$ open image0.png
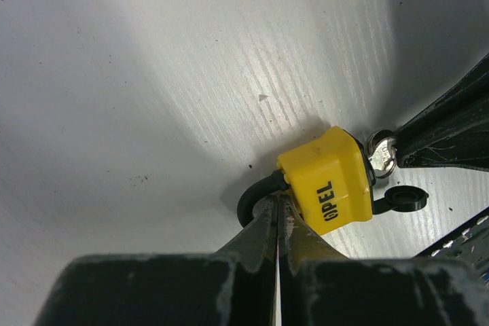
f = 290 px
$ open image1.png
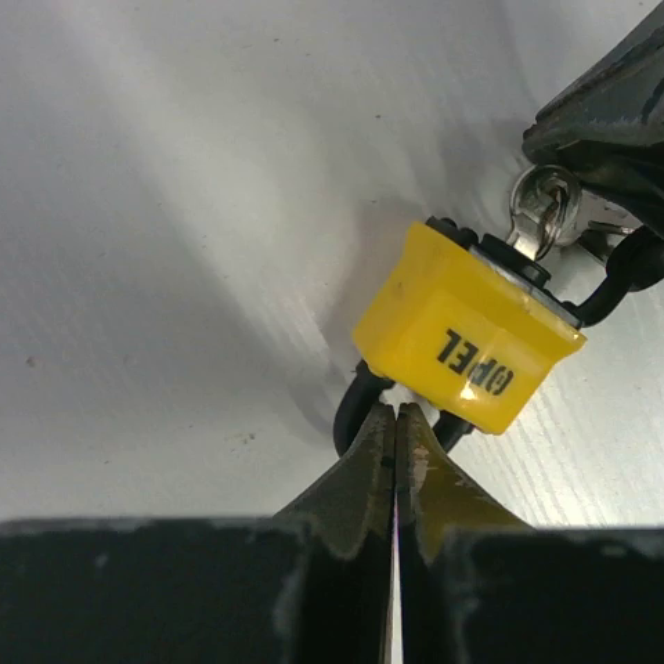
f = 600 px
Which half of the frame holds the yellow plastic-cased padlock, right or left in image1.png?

Right.

